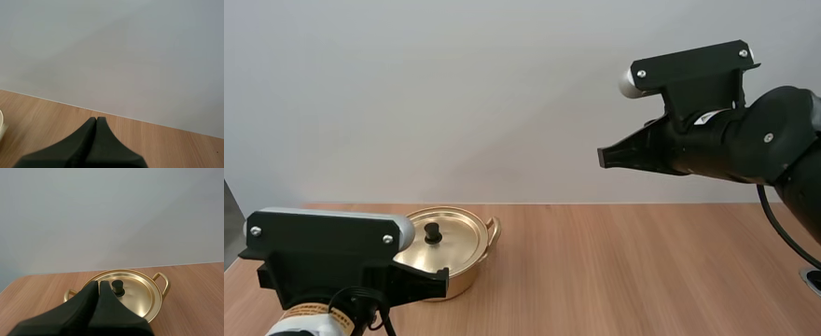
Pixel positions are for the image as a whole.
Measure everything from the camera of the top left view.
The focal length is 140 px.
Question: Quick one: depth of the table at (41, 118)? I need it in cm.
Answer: 40.4 centimetres.

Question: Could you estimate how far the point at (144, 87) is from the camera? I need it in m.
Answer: 0.361 metres.

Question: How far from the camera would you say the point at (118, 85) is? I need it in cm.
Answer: 37.0 centimetres.

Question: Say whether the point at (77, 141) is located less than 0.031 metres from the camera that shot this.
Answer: No.

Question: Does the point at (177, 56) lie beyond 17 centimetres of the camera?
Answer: Yes.

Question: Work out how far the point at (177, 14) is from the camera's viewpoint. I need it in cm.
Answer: 24.0 centimetres.

